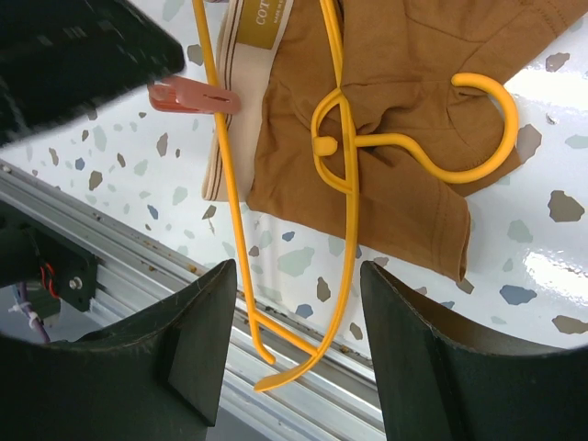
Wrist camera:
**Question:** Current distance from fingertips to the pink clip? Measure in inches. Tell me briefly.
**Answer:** It measures 4.6 inches.

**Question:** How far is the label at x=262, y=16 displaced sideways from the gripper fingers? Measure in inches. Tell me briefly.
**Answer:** About 0.9 inches to the left, I think.

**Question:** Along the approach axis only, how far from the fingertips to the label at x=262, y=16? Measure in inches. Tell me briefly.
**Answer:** The label at x=262, y=16: 5.9 inches.

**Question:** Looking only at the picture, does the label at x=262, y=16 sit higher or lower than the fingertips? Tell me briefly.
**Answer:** In the picture, the label at x=262, y=16 appears higher than the fingertips.

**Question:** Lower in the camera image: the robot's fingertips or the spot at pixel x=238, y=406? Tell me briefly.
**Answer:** The spot at pixel x=238, y=406 is lower in the camera image.

